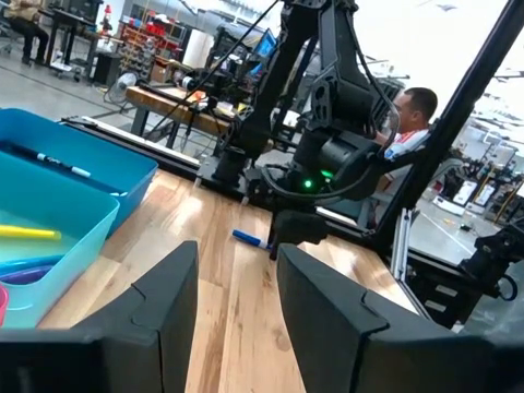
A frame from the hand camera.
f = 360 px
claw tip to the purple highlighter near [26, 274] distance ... 0.286m
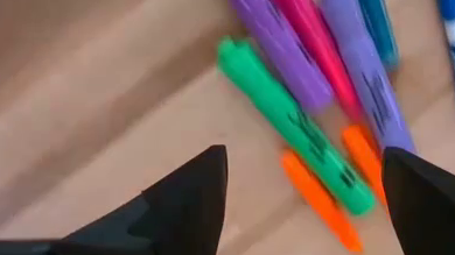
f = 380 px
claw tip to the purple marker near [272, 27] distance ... 0.082m
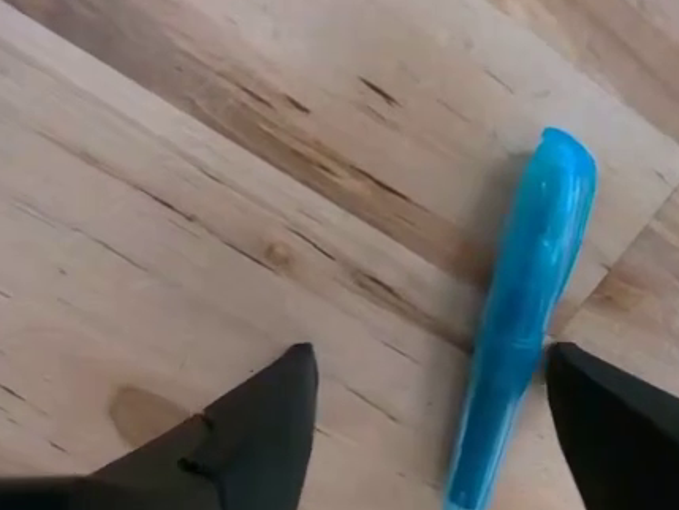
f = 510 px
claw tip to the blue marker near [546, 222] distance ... 0.046m
